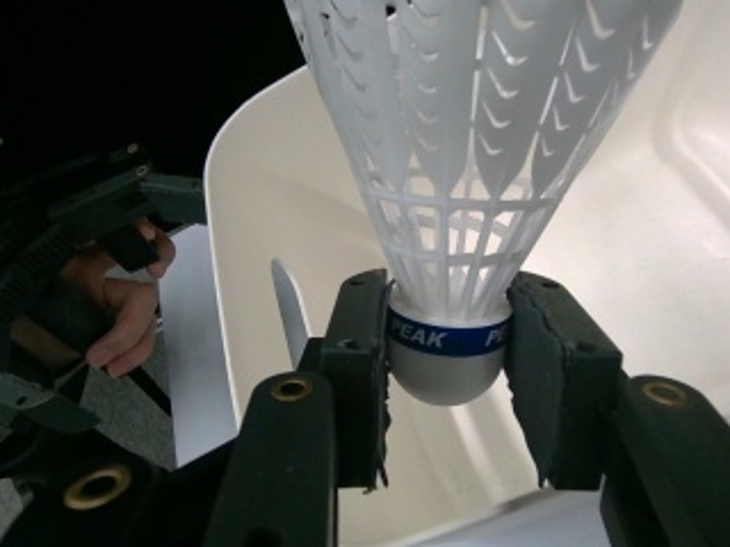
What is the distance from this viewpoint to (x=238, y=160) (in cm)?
21.2

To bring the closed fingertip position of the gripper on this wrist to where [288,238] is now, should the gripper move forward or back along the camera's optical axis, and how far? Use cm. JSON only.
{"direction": "forward", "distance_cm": 12.0}

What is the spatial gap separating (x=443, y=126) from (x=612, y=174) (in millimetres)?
272

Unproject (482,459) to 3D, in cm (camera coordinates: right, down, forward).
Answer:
(5.9, 9.4, 24.6)

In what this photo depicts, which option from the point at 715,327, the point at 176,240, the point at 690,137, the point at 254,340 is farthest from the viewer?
the point at 176,240

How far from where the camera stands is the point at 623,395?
0.068 meters

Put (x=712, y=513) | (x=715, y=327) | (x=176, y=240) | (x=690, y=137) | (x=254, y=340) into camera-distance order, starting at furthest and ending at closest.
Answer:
(x=176, y=240) → (x=690, y=137) → (x=715, y=327) → (x=254, y=340) → (x=712, y=513)

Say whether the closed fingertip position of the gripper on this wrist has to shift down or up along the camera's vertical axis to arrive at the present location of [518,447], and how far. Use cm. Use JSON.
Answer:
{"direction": "down", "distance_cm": 7.8}

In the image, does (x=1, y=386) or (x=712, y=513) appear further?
(x=1, y=386)

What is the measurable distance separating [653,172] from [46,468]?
1.298 ft

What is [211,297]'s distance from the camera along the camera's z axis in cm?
37.1

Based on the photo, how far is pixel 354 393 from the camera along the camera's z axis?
7.1 centimetres

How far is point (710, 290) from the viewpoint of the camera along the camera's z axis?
0.240m

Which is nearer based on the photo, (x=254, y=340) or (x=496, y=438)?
(x=254, y=340)

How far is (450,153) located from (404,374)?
0.042m

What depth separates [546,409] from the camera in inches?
3.05

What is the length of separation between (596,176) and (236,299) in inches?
9.10

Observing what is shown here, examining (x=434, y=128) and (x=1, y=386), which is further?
(x=1, y=386)

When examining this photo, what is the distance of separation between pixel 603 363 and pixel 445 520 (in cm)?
20.2

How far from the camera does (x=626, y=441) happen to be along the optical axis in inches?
2.52

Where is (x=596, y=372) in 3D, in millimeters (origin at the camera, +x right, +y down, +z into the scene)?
(34, 15, 70)

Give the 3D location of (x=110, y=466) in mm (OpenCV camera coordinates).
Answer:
(-31, 24, 63)

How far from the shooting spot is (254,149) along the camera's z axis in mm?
217

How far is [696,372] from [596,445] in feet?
0.645

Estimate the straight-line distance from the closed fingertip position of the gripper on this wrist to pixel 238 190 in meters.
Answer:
0.127

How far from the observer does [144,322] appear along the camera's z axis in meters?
0.280

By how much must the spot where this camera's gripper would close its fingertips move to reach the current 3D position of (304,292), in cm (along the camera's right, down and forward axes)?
(-4.3, 0.0, 11.5)
